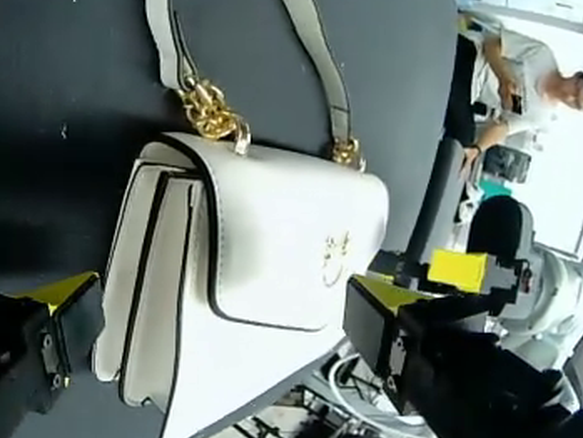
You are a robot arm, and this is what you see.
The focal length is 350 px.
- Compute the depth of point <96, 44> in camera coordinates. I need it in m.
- 0.100m
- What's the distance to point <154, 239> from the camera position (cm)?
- 12.0cm
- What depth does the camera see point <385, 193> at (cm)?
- 26.9cm
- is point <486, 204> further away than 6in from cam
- yep
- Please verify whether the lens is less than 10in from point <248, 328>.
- yep
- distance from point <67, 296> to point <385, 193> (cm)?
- 23.4cm
